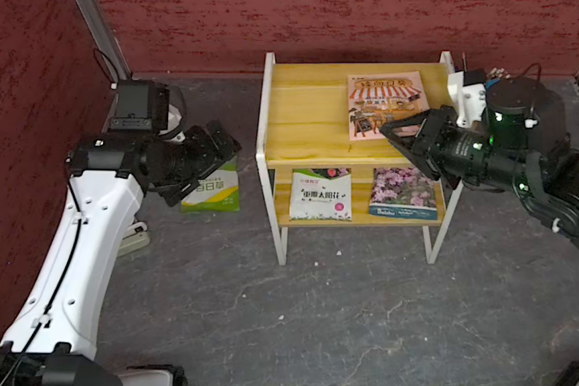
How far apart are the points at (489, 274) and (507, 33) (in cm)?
57.7
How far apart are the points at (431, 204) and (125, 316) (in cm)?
57.4
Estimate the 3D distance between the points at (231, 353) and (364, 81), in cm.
51.1
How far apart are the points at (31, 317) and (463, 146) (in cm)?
44.7
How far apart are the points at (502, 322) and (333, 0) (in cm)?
73.8
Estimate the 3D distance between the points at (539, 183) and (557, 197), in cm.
2.2
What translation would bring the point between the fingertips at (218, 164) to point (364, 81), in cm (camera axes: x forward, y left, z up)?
-3.7, -23.7, 13.4
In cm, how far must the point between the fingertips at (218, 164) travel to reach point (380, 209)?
27.8
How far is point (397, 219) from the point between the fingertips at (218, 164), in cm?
30.7
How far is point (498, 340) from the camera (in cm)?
84.1
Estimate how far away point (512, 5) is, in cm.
110.4
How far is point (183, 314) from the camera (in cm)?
86.3
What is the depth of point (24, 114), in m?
0.89
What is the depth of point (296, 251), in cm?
93.7
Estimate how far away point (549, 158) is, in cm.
47.3
